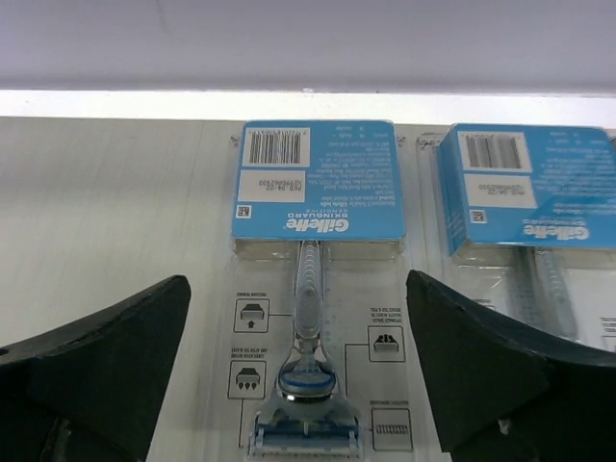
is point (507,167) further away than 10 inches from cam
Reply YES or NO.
NO

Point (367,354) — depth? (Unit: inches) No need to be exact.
roughly 7 inches

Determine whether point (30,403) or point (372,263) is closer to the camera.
point (30,403)

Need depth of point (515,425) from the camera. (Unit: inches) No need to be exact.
roughly 3 inches

